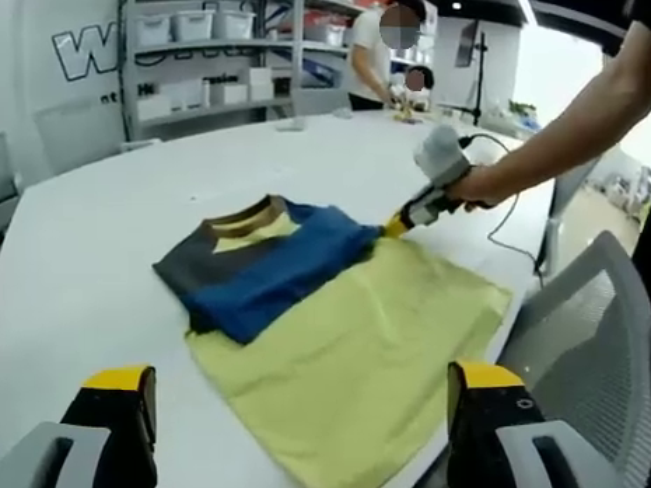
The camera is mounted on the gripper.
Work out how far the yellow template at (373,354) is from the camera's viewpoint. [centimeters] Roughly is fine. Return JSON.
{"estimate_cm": 29}
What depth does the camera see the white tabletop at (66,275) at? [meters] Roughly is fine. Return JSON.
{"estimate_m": 0.33}
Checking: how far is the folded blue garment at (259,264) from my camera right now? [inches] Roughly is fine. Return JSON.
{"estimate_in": 15}
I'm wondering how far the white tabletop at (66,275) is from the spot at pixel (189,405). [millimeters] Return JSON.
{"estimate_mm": 318}
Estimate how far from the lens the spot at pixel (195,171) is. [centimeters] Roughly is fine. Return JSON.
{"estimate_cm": 70}
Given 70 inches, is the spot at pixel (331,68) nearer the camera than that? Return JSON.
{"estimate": false}
